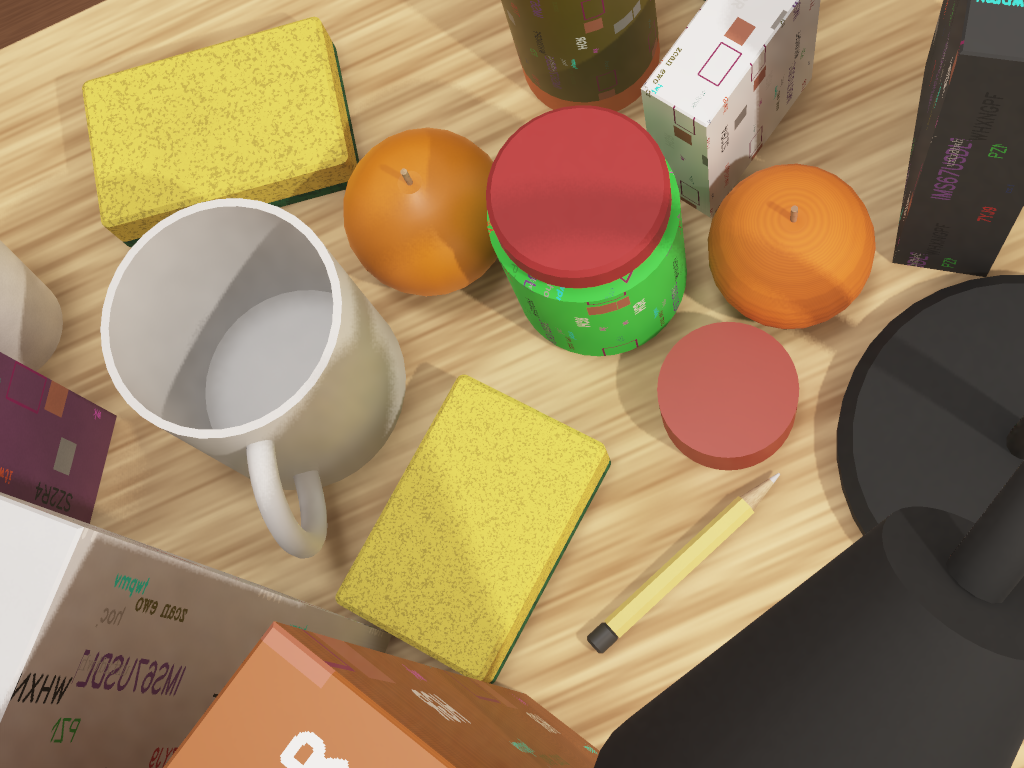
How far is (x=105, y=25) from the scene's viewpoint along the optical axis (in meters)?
0.63

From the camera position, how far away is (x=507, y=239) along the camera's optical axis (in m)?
0.47

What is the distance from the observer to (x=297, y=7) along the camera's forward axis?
2.039 feet

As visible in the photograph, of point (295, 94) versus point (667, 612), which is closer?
point (667, 612)

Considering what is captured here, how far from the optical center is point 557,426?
52.5 cm

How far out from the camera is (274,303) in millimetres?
582

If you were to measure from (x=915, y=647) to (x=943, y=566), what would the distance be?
2.0 centimetres

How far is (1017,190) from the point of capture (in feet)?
1.51

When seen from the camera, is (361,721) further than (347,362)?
No

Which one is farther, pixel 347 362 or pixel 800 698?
pixel 347 362

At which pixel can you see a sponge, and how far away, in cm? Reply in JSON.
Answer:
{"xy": [221, 128], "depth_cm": 58.1}

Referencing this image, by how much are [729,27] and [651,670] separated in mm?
237

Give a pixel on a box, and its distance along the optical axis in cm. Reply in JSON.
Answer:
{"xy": [728, 90], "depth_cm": 48.6}

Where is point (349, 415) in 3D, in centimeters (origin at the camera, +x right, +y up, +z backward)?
(-6.0, -1.2, -51.3)

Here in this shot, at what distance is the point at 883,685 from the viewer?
10.21 inches

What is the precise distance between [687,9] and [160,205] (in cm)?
23.6

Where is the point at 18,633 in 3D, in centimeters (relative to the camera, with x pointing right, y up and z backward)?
(-10.0, -5.0, -28.1)

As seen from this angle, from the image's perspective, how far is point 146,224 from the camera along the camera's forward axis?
0.58 metres

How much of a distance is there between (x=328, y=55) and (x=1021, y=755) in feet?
1.26
